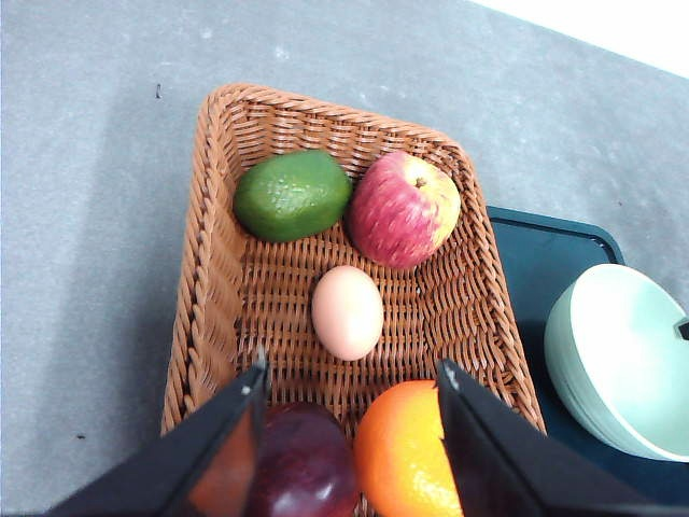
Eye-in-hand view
measured depth of the green fruit seen at (292, 194): 11.4 inches
nearer item, the point at (438, 245) vs the dark purple fruit seen at (308, 467): The dark purple fruit seen at (308, 467)
viewer distance to the red-yellow apple seen at (403, 208): 11.8 inches
the orange seen at (410, 459) camera depth: 9.1 inches
lens-to-egg seen at (347, 310) distance: 11.1 inches
